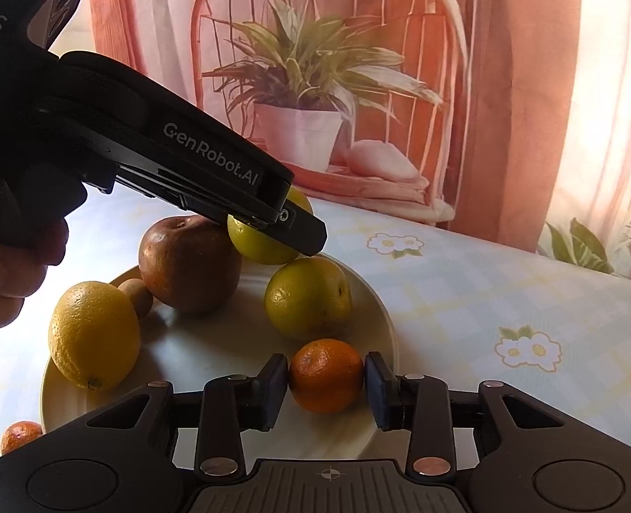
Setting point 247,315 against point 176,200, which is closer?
point 176,200

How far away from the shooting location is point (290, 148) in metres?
0.475

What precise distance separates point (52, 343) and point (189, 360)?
80mm

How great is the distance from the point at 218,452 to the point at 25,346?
25.2 cm

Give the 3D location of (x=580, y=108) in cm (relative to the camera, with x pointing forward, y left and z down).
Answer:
(26.6, -26.2, -15.3)

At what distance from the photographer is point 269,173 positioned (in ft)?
0.358

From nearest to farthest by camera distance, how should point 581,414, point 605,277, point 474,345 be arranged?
point 581,414, point 474,345, point 605,277

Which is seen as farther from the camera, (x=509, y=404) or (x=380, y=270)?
(x=380, y=270)

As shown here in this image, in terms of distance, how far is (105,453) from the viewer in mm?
52

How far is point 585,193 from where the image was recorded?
307 millimetres

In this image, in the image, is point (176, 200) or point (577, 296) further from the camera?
point (577, 296)

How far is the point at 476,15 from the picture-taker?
0.269 meters

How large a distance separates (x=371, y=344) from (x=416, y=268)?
0.343 feet

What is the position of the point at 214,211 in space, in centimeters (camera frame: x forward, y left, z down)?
(19.7, 5.7, -2.6)

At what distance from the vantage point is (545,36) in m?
0.246

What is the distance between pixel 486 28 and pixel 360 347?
0.321m

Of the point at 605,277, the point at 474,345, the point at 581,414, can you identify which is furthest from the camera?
the point at 605,277

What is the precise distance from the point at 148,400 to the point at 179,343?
0.134 m

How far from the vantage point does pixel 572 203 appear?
322mm

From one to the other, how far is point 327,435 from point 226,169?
0.386 ft

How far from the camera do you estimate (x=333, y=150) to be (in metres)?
0.438

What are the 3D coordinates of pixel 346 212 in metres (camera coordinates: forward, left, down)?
(0.339, -0.029, -0.042)

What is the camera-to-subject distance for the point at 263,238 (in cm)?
17.7
